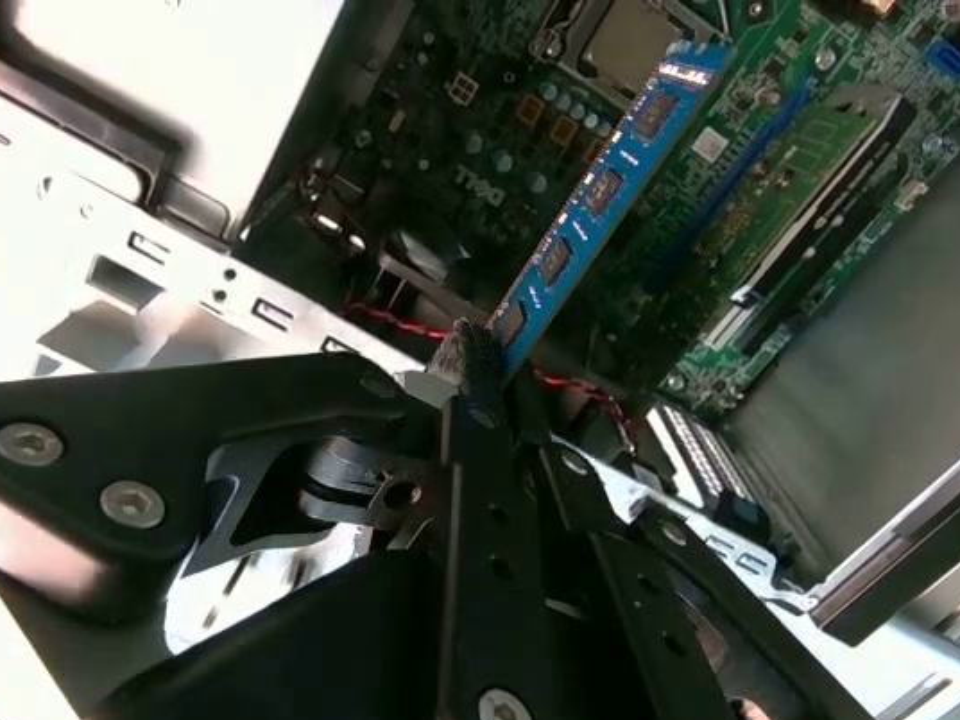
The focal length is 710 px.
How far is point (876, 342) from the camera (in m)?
0.317
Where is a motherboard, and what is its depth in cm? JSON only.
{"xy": [840, 106], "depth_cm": 28.1}
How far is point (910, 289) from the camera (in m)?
0.313
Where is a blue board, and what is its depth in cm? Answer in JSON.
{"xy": [674, 94], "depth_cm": 13.9}
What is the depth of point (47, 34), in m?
0.180
